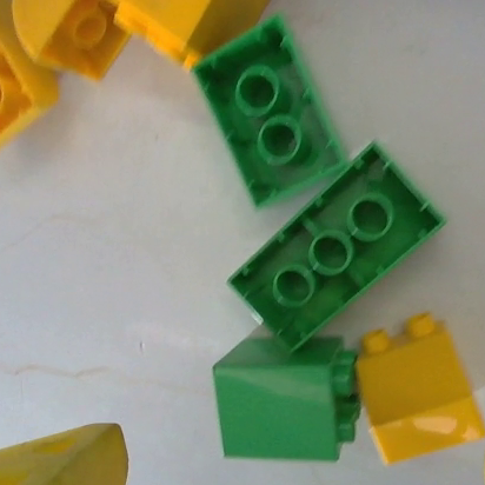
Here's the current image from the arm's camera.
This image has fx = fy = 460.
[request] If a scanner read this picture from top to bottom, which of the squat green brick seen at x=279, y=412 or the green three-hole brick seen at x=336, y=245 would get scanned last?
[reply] the squat green brick
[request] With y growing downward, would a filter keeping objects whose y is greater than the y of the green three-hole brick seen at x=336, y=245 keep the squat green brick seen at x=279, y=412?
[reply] yes
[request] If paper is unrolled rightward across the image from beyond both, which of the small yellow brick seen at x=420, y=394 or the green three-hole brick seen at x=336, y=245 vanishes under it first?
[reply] the green three-hole brick
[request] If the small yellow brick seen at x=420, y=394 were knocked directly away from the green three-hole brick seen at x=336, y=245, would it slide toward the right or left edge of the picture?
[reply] right
